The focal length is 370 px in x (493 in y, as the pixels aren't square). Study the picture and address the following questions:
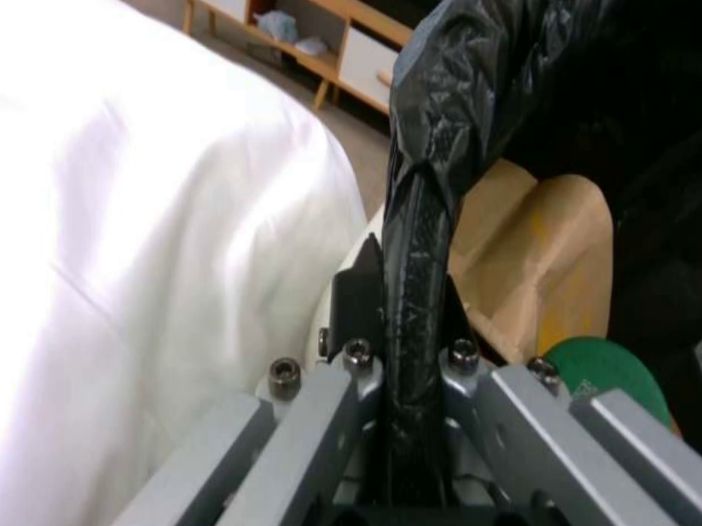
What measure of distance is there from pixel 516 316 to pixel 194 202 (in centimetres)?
15.8

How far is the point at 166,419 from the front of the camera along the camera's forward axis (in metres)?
0.156

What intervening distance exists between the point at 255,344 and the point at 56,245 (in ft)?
0.341

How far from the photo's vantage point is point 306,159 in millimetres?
291

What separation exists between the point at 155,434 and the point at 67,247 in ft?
0.210

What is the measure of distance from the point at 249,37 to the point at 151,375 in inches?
92.91

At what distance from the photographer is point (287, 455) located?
0.064 metres

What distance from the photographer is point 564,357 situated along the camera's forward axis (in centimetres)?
12.7

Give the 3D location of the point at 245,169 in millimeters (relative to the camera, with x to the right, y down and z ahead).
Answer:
(-67, -45, 234)

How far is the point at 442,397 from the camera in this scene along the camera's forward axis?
0.282 feet

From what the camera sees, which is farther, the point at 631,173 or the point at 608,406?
the point at 631,173

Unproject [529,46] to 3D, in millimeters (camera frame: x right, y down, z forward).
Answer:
(45, -41, 93)

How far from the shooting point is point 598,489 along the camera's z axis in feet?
0.189

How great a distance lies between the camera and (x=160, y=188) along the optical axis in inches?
6.79

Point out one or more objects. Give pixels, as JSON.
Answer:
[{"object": "crinkled black bag", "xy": [474, 92]}]

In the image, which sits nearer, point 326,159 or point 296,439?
point 296,439

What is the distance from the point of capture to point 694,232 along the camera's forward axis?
0.597ft

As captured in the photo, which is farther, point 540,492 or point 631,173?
point 631,173
